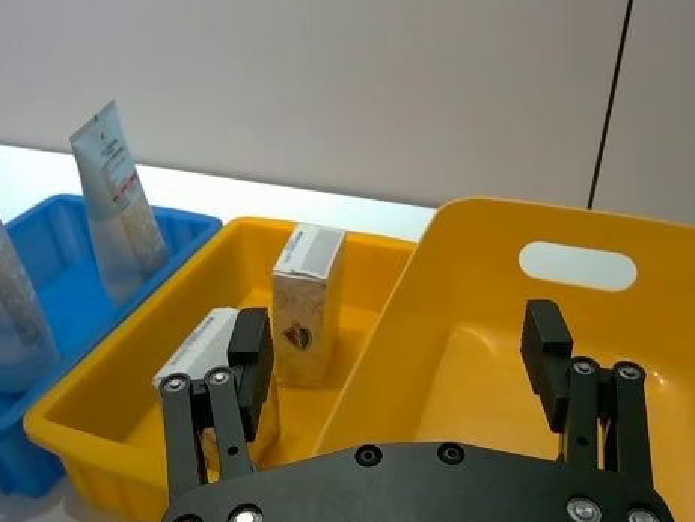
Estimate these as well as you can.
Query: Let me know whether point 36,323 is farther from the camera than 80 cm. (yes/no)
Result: No.
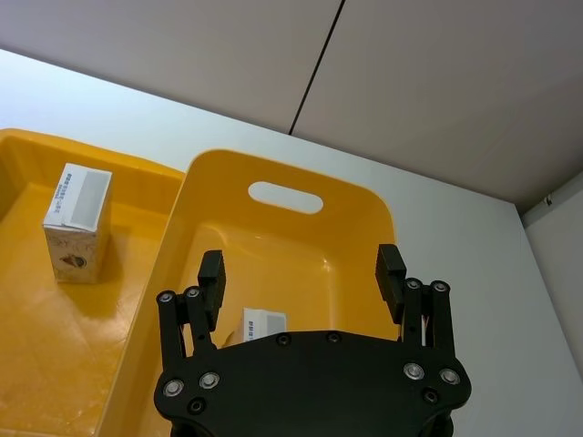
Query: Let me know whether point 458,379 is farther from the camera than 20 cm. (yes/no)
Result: No.
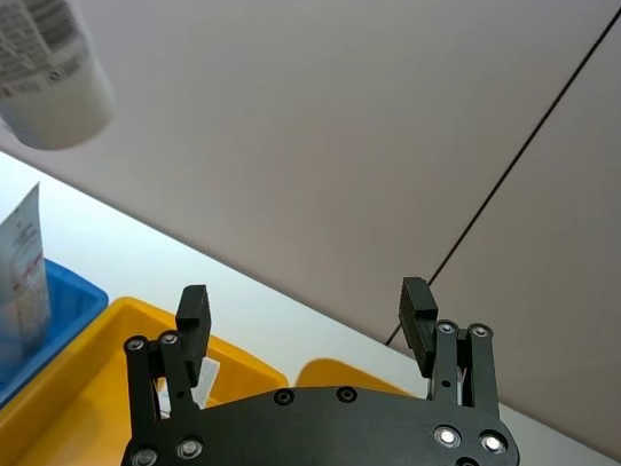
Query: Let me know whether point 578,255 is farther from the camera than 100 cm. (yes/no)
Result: No.
